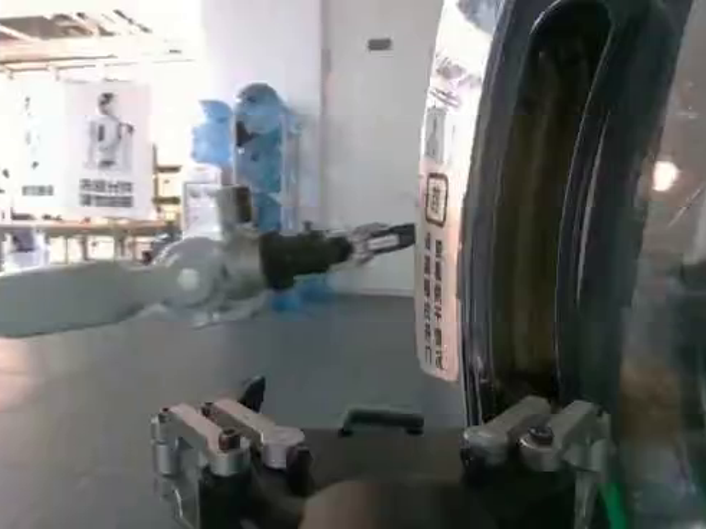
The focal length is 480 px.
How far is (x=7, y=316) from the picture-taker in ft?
1.604

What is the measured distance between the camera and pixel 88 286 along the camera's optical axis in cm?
50.8

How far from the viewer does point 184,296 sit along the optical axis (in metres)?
0.521

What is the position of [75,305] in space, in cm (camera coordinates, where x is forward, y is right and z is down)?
(50.5, -29.8, 4.4)

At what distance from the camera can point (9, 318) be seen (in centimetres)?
49.0

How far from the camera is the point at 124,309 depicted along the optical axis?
0.523 meters

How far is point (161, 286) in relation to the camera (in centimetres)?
52.1

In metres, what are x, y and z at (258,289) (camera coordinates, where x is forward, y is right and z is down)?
(0.524, -0.105, 0.028)

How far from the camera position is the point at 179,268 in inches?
20.49

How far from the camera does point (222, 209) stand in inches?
20.79

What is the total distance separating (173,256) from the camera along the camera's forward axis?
0.529 metres
